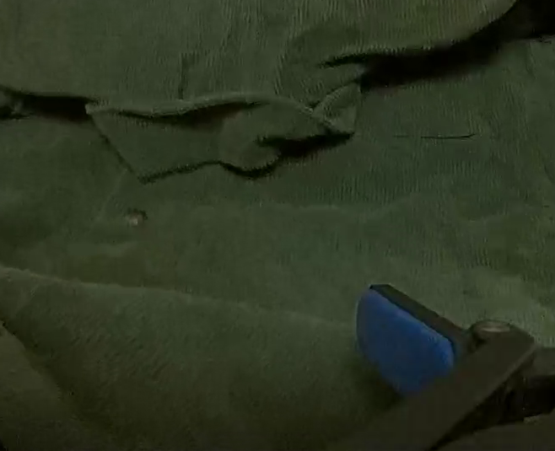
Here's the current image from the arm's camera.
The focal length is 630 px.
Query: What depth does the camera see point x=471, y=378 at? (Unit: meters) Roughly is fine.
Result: 0.08 m.
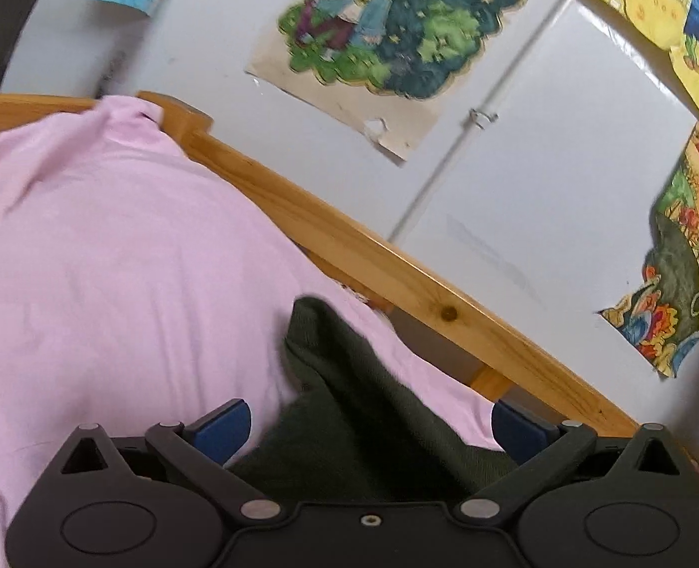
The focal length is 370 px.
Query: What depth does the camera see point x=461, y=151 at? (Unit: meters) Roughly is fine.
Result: 0.44 m.
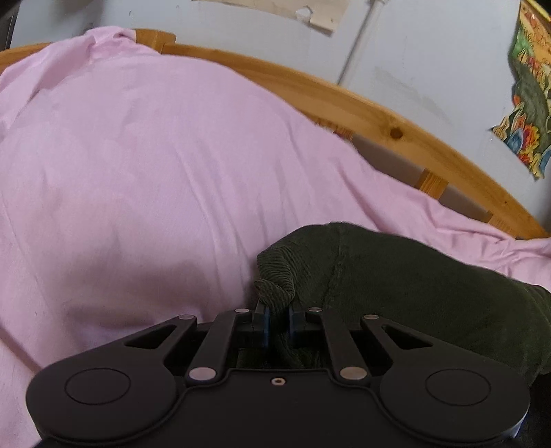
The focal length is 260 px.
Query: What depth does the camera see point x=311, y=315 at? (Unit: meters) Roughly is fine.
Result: 0.10 m.
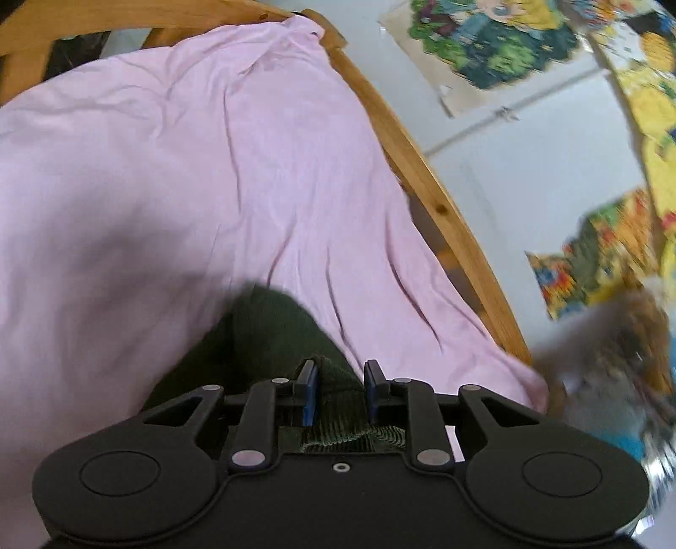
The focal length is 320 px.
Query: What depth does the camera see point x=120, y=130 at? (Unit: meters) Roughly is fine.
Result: 0.19 m.
